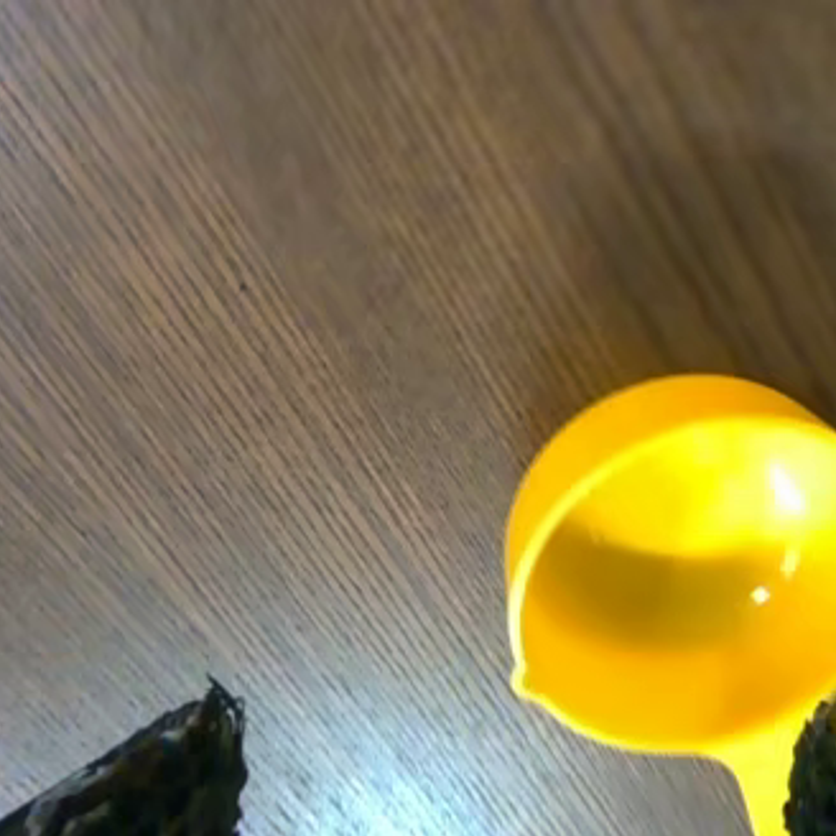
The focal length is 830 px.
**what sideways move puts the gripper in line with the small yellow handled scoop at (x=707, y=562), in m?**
0.035 m to the right, roughly.

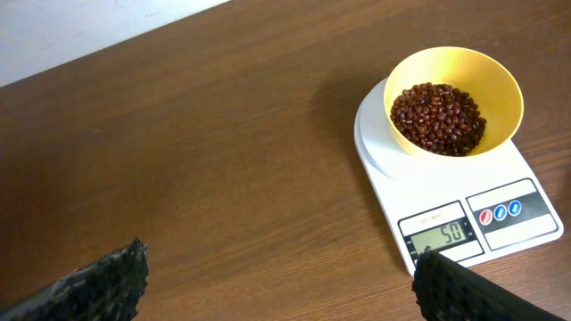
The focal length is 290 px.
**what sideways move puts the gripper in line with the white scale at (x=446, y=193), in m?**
0.167 m to the right, roughly.

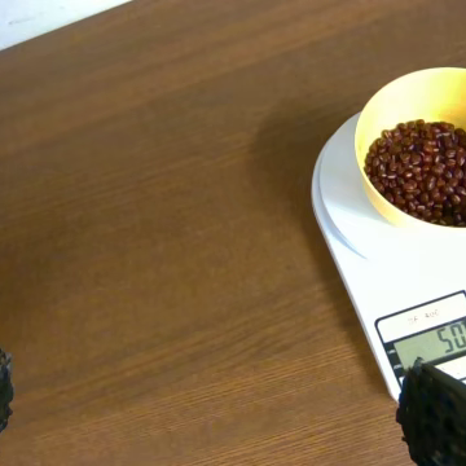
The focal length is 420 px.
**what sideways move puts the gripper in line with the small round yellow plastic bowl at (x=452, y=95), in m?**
0.171 m to the right, roughly.

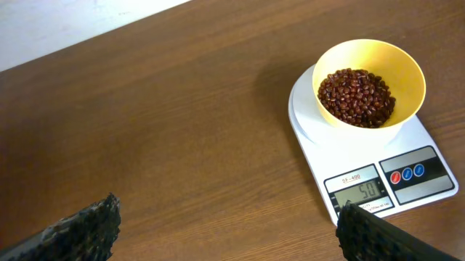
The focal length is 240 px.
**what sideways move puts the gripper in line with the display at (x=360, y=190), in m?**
0.158 m to the right, roughly.

